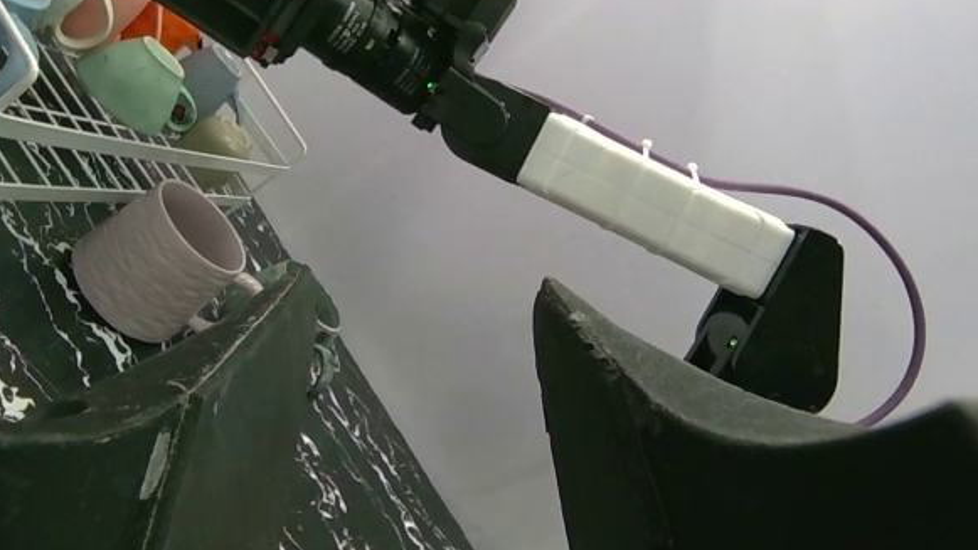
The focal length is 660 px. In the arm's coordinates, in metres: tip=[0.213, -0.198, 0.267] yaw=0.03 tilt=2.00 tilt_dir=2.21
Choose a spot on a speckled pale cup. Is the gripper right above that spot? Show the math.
Speckled pale cup: pixel (162, 258)
Where the gripper would land: below the image
Offset right in the image ≈ -0.069 m
Offset up in the image ≈ 0.302 m
Image right, in the arm's axes = (cos(yaw), sin(yaw)) = (cos(0.03), sin(0.03)) = (1.000, 0.030)
Image up, in the arm's axes = (-sin(yaw), cos(yaw)) = (-0.030, 1.000)
Move = offset right × image right + offset up × image up = -0.069 × (1.000, 0.030) + 0.302 × (-0.030, 1.000) = (-0.078, 0.300) m
Target = tip + move = (0.213, -0.198) + (-0.078, 0.300) = (0.135, 0.102) m
Length of the move = √((-0.078)² + 0.300²) = 0.310 m
Lined up (within 0.02 m)? 0.310 ≥ 0.02, so no
